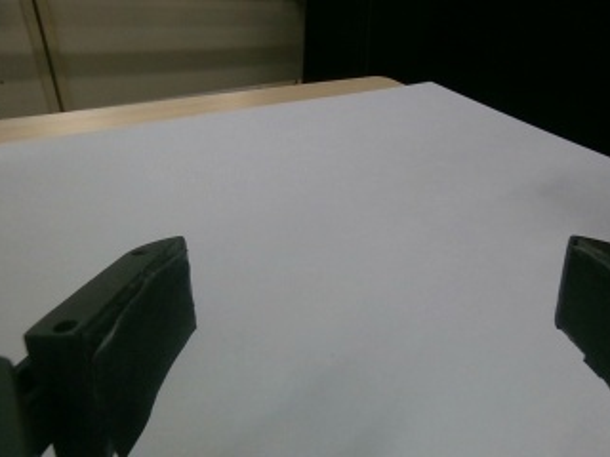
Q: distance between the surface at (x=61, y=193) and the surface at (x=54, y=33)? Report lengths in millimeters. ~1214 mm
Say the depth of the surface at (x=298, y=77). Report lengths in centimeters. ~200.6 cm
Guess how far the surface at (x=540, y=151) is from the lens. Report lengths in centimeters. ~47.3 cm
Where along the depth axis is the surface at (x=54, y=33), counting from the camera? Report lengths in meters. ~1.241 m
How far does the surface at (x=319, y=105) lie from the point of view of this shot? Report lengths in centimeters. ~50.4 cm
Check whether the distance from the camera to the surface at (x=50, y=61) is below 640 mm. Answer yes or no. No
